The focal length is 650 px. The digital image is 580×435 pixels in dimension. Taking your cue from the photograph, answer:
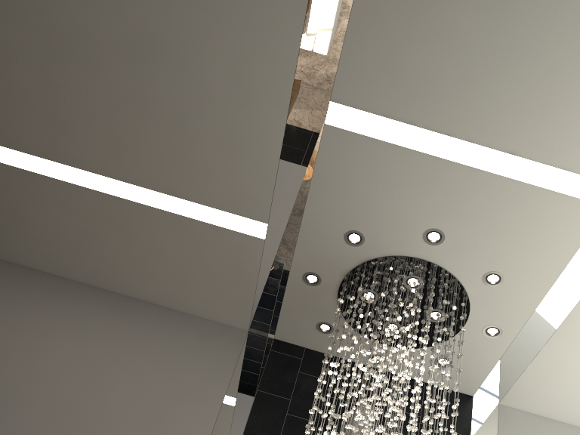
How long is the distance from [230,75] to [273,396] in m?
3.20

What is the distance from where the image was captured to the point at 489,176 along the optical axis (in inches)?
208

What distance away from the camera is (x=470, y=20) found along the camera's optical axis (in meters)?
4.61

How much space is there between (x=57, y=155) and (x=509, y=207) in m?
4.03

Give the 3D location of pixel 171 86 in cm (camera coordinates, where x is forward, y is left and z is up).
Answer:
(548, 94, 101)

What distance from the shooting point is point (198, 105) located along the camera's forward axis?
5529 millimetres

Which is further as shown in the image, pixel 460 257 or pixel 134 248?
pixel 134 248

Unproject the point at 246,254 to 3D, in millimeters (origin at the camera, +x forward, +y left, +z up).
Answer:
(6459, 426, -370)

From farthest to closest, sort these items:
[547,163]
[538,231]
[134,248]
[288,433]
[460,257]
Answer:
[134,248], [288,433], [460,257], [538,231], [547,163]

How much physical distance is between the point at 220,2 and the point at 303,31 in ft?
2.01

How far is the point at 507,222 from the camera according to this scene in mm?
5507

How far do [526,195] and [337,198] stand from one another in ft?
5.07

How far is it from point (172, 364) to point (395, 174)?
3.07 m

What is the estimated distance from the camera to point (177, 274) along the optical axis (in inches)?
271

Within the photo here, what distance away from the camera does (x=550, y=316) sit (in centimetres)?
604

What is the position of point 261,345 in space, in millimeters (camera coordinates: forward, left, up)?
(7086, 316, -1401)

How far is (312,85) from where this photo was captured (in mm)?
5178

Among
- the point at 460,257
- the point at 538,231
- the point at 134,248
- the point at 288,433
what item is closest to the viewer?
the point at 538,231

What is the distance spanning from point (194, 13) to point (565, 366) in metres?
4.74

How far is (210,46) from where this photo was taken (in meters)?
5.19

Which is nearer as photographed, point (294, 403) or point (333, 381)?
point (333, 381)

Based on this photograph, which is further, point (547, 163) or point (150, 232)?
point (150, 232)

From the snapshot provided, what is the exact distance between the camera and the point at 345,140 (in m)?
5.40
